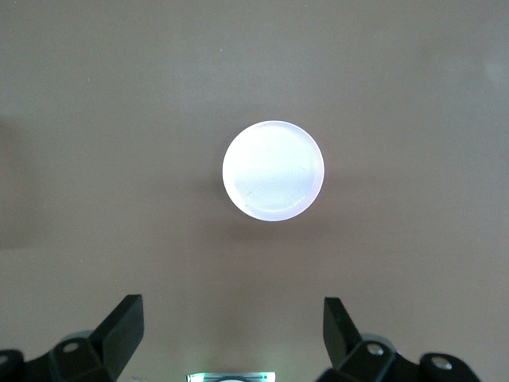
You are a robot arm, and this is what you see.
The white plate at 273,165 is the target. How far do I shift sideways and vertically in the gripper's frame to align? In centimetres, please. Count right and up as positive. 4.6, 6.2
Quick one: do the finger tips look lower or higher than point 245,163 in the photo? lower
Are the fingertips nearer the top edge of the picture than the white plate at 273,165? no
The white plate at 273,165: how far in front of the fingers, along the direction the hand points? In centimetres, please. 41.5
